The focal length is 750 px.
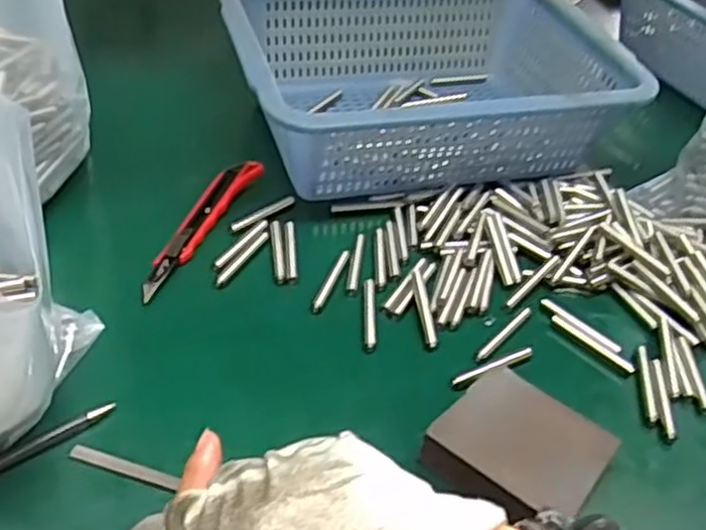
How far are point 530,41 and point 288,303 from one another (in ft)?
1.237

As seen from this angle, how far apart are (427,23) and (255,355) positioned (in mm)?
403

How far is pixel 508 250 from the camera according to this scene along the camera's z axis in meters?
0.536

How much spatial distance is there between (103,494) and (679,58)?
2.164 ft

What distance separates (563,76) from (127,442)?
0.481 m

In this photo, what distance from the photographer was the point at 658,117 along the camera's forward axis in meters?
0.773

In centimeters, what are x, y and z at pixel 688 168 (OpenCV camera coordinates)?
(25.7, -7.4, 57.9)

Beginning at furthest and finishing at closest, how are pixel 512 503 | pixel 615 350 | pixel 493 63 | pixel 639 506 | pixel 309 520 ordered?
pixel 493 63
pixel 615 350
pixel 639 506
pixel 512 503
pixel 309 520

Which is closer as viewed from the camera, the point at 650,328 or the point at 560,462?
the point at 560,462

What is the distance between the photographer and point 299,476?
0.790 feet

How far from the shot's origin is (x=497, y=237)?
1.772 ft

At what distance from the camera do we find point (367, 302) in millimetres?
490

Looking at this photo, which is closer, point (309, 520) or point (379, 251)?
point (309, 520)

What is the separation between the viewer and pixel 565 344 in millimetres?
490

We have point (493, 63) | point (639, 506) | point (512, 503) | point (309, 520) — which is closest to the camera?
point (309, 520)

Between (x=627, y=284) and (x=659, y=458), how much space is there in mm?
133

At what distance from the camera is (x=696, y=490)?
0.416 meters

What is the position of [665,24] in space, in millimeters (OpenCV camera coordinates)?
(311, -239, 750)

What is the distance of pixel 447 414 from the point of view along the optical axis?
15.77 inches

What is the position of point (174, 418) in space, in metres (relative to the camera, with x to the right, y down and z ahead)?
(-0.098, 0.084, 0.410)

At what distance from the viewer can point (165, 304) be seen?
18.70 inches

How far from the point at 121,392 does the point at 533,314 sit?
26.5cm

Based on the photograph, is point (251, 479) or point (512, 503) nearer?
point (251, 479)
